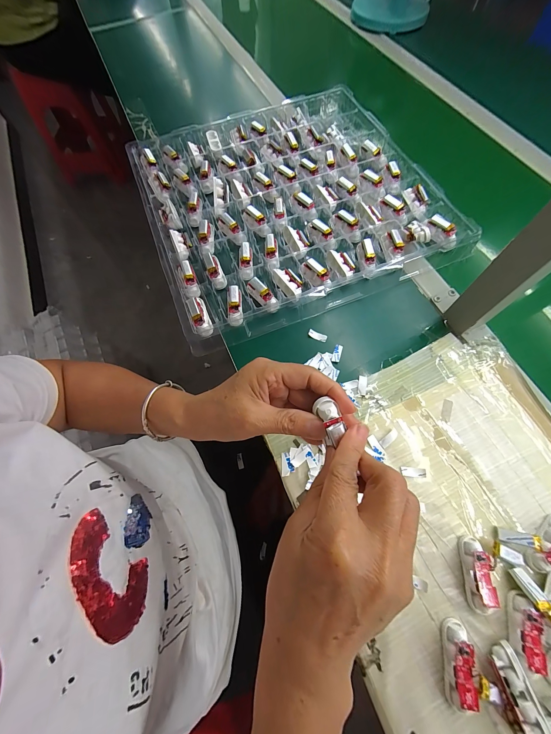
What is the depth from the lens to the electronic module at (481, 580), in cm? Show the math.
Opposite edges: (472, 537), (485, 615)
Physical span parallel to the image plane ≈ 7.8 cm
Span in pixels = √((485 - 472)² + (615 - 537)²) = 79 px
Focal length ≈ 270 px
Distance from the camera = focal length × physical span / span in pixels = 270 × 7.8 / 79 = 26.7 cm
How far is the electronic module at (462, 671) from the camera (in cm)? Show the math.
Opposite edges: (457, 619), (463, 712)
Physical span parallel to the image plane ≈ 8.4 cm
Span in pixels = √((463 - 457)² + (712 - 619)²) = 93 px
Distance from the camera = focal length × physical span / span in pixels = 270 × 8.4 / 93 = 24.4 cm
